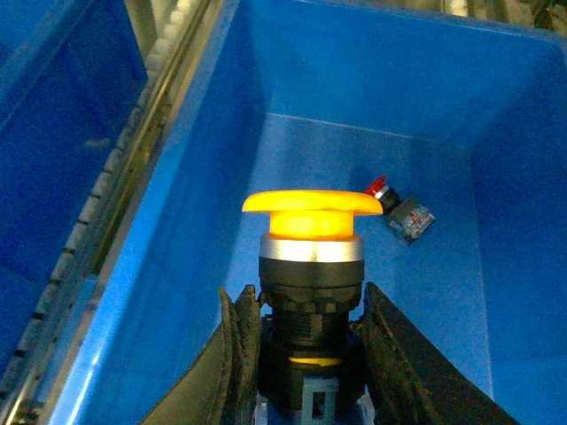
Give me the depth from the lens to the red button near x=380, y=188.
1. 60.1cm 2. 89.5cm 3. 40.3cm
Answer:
3.
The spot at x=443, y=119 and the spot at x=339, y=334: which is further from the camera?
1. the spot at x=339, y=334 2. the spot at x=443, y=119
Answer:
2.
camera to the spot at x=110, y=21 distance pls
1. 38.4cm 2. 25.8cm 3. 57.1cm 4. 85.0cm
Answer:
1.
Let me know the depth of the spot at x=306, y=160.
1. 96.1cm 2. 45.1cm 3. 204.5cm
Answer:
2.
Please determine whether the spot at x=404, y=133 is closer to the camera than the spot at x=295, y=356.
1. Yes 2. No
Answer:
2.
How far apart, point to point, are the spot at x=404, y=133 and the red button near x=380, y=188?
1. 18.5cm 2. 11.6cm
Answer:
2.
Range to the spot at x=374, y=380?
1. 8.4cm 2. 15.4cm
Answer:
1.
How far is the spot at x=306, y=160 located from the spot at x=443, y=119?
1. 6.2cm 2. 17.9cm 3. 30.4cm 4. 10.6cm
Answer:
2.
